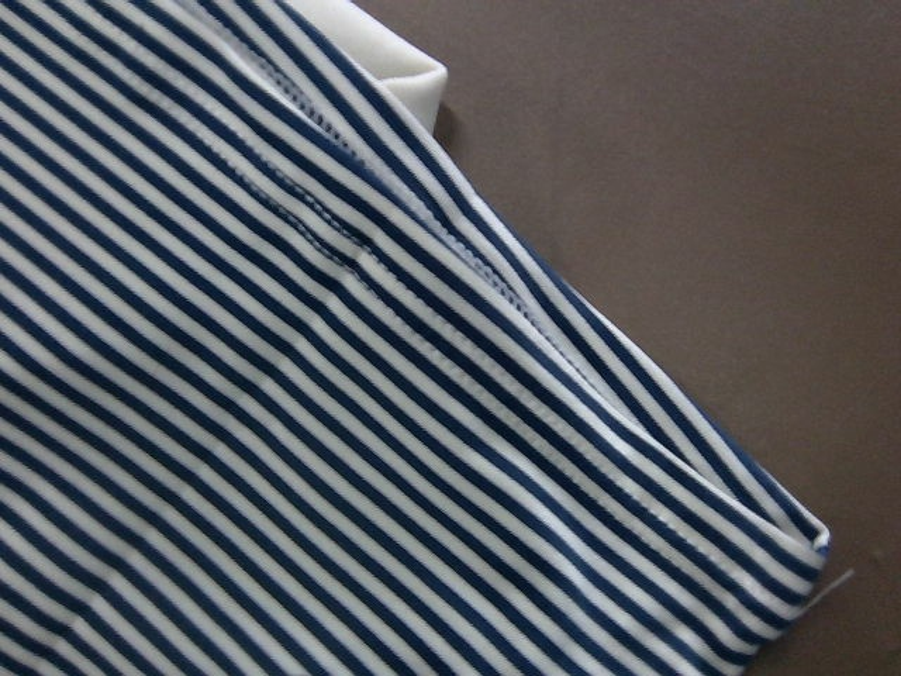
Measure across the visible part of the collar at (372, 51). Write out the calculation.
True span ≈ 1.2 cm
Edge pixels: (360, 65), (392, 31)
Span in the image = √((392 - 360)² + (65 - 31)²) = 47 px
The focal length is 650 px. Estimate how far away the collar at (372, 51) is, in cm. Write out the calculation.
Depth = focal length · true span / span in the image = 650 · 1.2 / 47 = 16.6 cm
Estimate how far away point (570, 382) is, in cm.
15.0
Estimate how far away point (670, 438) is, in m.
0.153
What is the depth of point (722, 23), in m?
0.163
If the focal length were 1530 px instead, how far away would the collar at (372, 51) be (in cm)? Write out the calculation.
Depth = focal length · true span / span in the image = 1530 · 1.2 / 47 = 39.1 cm
